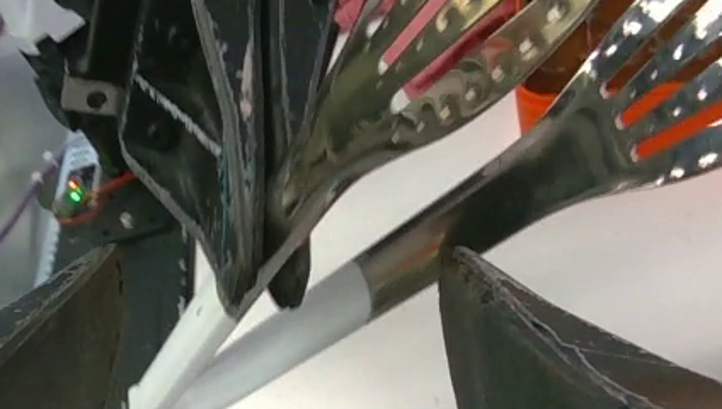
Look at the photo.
What distance is pixel [555, 319] from the camera at? Use millimeters.
106 mm.
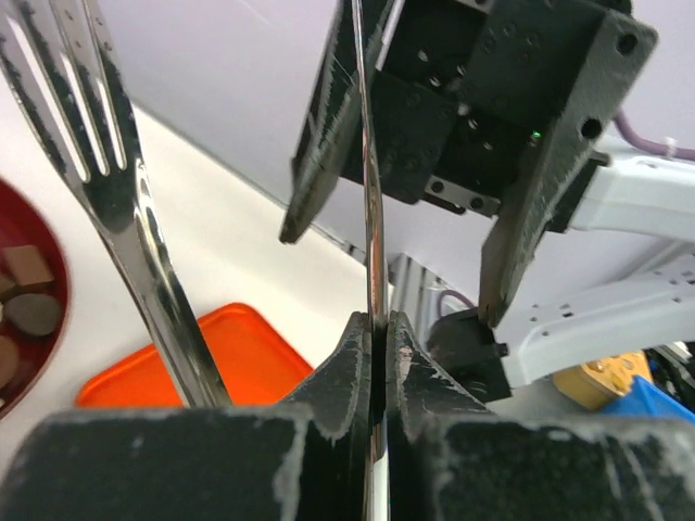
What distance is pixel [306, 257] from the camera at? Use millimeters.
608 mm.
